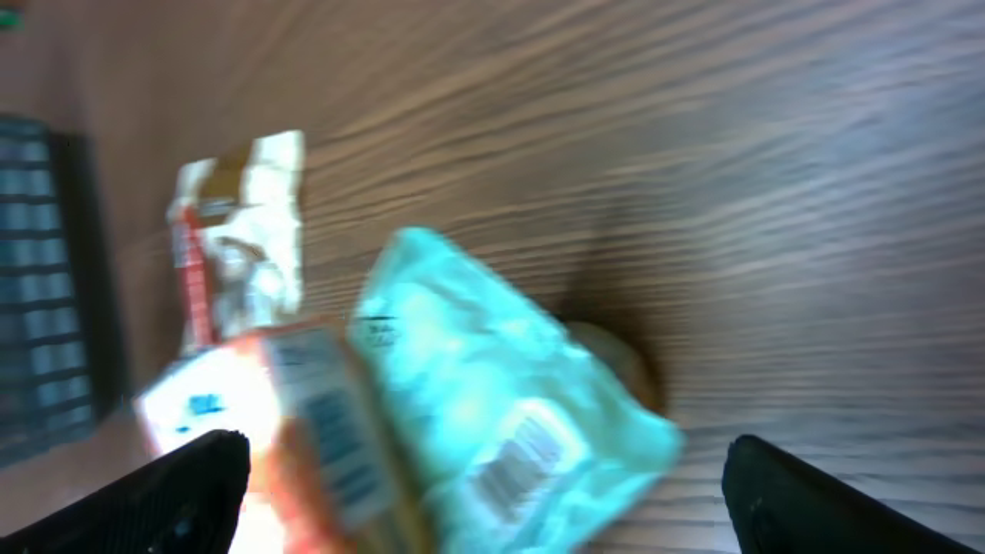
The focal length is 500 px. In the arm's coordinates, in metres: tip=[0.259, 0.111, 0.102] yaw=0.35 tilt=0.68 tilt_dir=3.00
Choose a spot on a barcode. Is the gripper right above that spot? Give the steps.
Barcode: pixel (514, 476)
Where the gripper would land: (519, 436)
Offset right in the image ≈ -0.001 m
Offset up in the image ≈ -0.009 m
Image right, in the arm's axes = (cos(yaw), sin(yaw)) = (cos(0.35), sin(0.35)) = (0.939, 0.343)
Image up, in the arm's axes = (-sin(yaw), cos(yaw)) = (-0.343, 0.939)
Move = offset right × image right + offset up × image up = -0.001 × (0.939, 0.343) + (-0.009) × (-0.343, 0.939) = (0.002, -0.009) m
Goal = tip + move = (0.259, 0.111) + (0.002, -0.009) = (0.261, 0.102) m
Distance to move = √(0.002² + (-0.009)²) = 0.009 m
Lined up (within 0.02 m)? 0.009 < 0.02, so yes
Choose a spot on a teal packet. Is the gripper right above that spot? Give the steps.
Teal packet: pixel (539, 448)
Where the gripper would land: (519, 436)
Offset right in the image ≈ 0.005 m
Offset up in the image ≈ -0.002 m
Image right, in the arm's axes = (cos(yaw), sin(yaw)) = (cos(0.35), sin(0.35)) = (0.939, 0.343)
Image up, in the arm's axes = (-sin(yaw), cos(yaw)) = (-0.343, 0.939)
Move = offset right × image right + offset up × image up = 0.005 × (0.939, 0.343) + (-0.002) × (-0.343, 0.939) = (0.005, 0.000) m
Goal = tip + move = (0.259, 0.111) + (0.005, 0.000) = (0.264, 0.111) m
Distance to move = √(0.005² + 0.000²) = 0.005 m
Lined up (within 0.02 m)? 0.005 < 0.02, so yes
